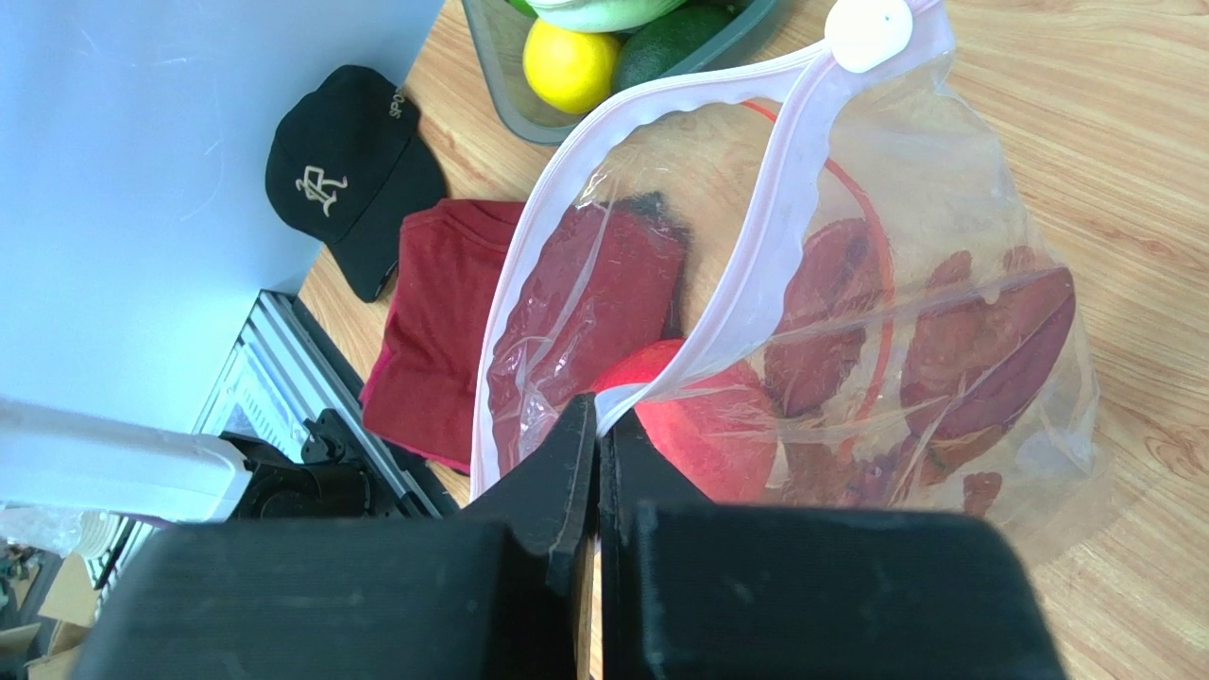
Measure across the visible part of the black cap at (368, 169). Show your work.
Actual span ≈ 16.5 cm
Endpoints: (304, 232), (418, 121)
Span in the image = sqrt((418 - 304)^2 + (232 - 121)^2) = 159 px
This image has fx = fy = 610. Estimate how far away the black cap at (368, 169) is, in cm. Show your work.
Depth = focal length * actual span / span in the image = 610 * 16.5 / 159 = 63.3 cm
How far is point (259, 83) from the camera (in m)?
0.610
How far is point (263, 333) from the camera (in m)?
0.749
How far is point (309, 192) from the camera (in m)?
0.595
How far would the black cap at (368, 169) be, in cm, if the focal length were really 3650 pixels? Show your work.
Depth = focal length * actual span / span in the image = 3650 * 16.5 / 159 = 378.8 cm
